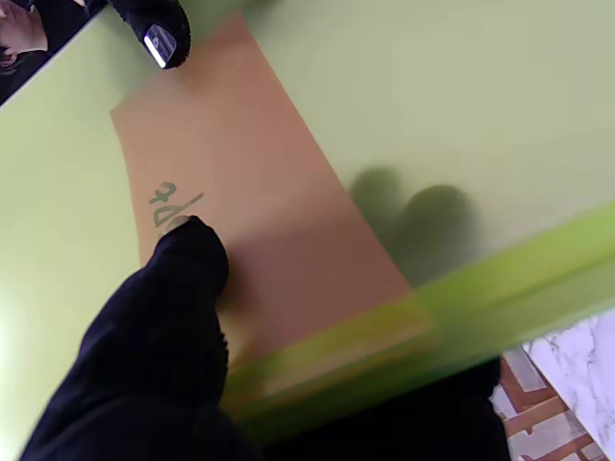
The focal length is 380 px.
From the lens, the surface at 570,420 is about twenty inches away.
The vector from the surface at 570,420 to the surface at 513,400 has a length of two inches.
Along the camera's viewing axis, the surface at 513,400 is twenty-one inches out.
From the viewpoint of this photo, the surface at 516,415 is twenty-one inches away.
